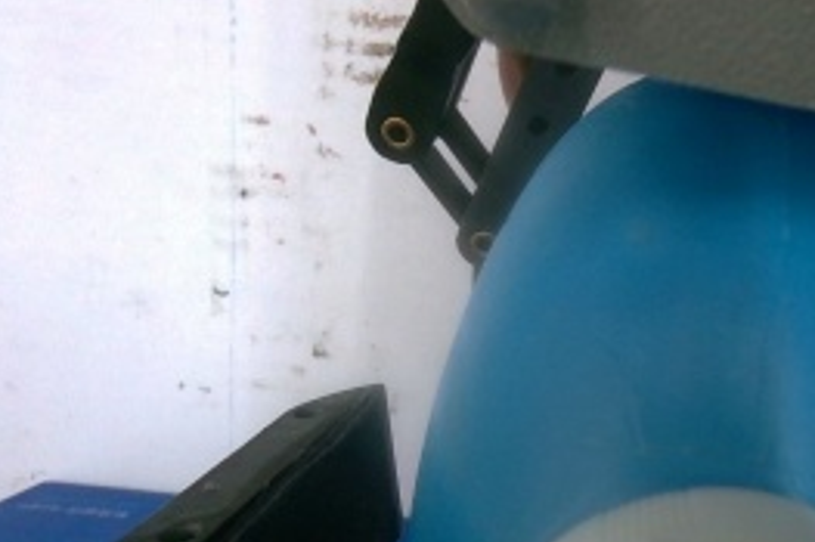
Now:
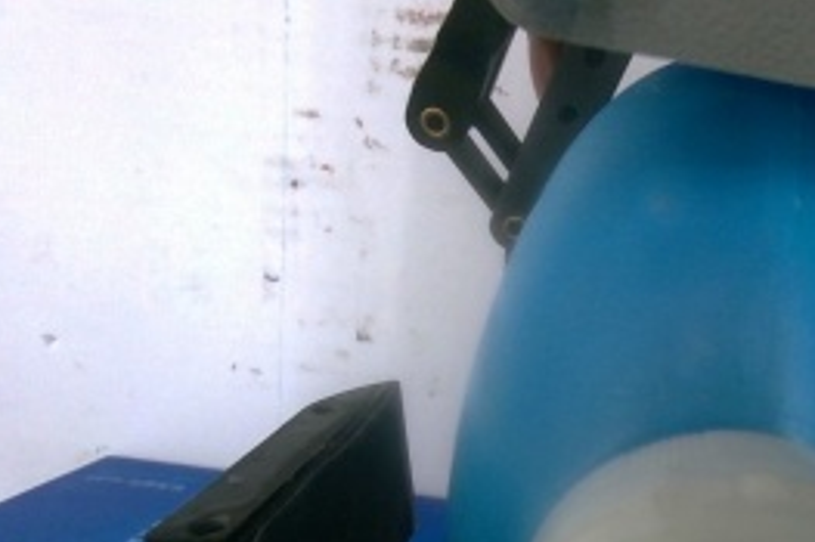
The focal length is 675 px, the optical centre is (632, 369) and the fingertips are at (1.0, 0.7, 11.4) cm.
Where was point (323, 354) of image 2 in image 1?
[278, 371]
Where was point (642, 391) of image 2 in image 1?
[619, 442]
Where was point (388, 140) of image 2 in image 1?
[343, 148]
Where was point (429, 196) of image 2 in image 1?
[389, 206]
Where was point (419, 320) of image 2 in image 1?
[380, 335]
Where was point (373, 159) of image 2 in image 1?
[328, 167]
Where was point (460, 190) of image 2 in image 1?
[423, 200]
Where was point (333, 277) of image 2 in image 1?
[286, 290]
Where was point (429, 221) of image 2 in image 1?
[389, 232]
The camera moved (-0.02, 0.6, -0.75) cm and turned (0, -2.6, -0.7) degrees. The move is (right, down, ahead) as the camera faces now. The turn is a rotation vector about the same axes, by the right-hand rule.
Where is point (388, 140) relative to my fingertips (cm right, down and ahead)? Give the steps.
Same point in image 1: (343, 148)
Lens distortion: small
With the camera's turn undone = (343, 148) rotated by (0, 2.6, 0.7) degrees = (381, 149)
Disparity in y = 149 - 140 = 9 px, too small to triangulate
Depth ≈ 30.4 cm
Right of the camera = (x - centre x) · depth / focal length = (388 - 632) · 30.4 / 675 = -11.0 cm
Down from the camera = (y - centre y) · depth / focal length = (140 - 369) · 30.4 / 675 = -10.3 cm
From the fingertips = (right, down, depth) - fingertips = (-11.0, -10.3, 30.4) - (1.0, 0.7, 11.4) = (-12.0, -11.0, 19.0) cm
Between the fingers? no
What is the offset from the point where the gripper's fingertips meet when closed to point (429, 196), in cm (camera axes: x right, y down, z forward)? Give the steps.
Same point in image 1: (389, 206)
Lens distortion: small, but the point shifts too little to triangulate reliably
Depth ≈ 31.0 cm
Right of the camera = (x - centre x) · depth / focal length = (429 - 632) · 31.0 / 675 = -9.3 cm
Down from the camera = (y - centre y) · depth / focal length = (196 - 369) · 31.0 / 675 = -7.9 cm
From the fingertips = (right, down, depth) - fingertips = (-9.3, -7.9, 31.0) - (1.0, 0.7, 11.4) = (-10.3, -8.6, 19.6) cm
Between the fingers? no
